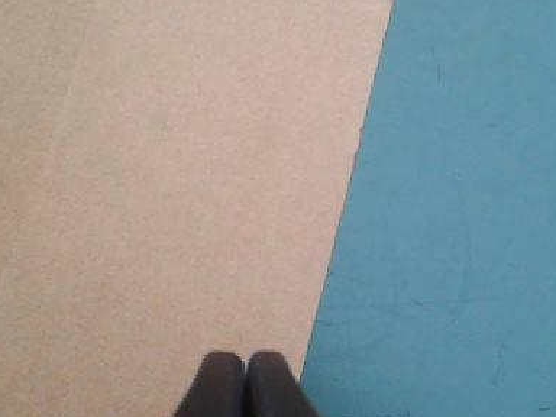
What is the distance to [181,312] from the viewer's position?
0.737ft

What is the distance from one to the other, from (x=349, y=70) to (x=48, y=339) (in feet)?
0.437

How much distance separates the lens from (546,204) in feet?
0.782

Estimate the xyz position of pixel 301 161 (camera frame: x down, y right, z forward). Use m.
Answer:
(-0.016, 0.008, 0.238)

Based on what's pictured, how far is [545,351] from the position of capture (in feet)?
0.745

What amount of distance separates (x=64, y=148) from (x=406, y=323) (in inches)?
4.92

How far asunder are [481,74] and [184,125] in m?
0.102

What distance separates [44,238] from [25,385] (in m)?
0.047

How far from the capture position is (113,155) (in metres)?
0.236

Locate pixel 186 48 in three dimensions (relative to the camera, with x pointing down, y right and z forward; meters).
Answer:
(-0.055, -0.032, 0.246)

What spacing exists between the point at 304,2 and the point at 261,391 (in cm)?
18.0

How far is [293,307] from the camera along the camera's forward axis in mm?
227

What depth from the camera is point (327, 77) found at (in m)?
0.246

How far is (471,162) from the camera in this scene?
0.241 meters

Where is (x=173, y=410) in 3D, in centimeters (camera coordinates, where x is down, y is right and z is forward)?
(6.2, -3.2, 21.7)

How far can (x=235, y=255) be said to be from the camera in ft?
0.754

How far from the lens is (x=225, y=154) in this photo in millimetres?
238

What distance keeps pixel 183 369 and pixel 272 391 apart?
0.409ft
